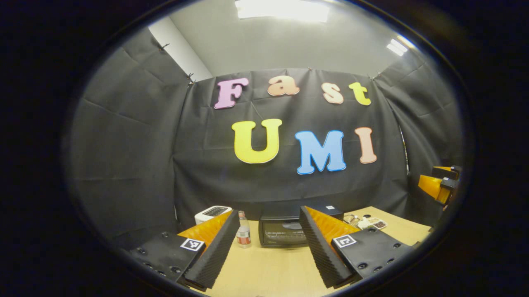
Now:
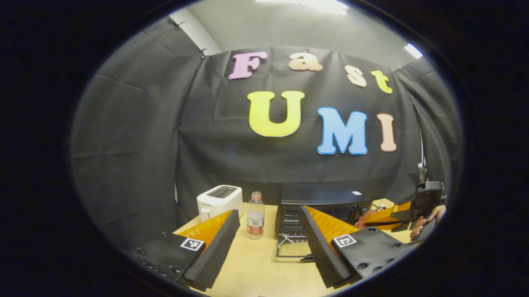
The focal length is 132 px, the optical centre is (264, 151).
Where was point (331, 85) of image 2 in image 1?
[308, 107]
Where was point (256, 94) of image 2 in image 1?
[239, 124]
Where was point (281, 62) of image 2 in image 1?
[261, 89]
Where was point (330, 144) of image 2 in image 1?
[309, 165]
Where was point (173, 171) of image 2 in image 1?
[172, 194]
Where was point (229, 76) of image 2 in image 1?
[215, 106]
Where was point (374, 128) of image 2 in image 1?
[351, 143]
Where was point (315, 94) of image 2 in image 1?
[293, 119]
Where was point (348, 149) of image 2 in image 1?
[326, 167]
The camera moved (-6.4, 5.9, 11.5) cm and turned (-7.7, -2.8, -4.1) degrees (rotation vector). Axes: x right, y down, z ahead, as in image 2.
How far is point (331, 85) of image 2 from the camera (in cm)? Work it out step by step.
Match in image 1: (308, 107)
Lens distortion: too large to triangulate
Estimated depth ≈ 71.8 cm
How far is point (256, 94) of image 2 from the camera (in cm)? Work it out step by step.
Match in image 1: (239, 124)
Lens distortion: too large to triangulate
Estimated depth ≈ 77.6 cm
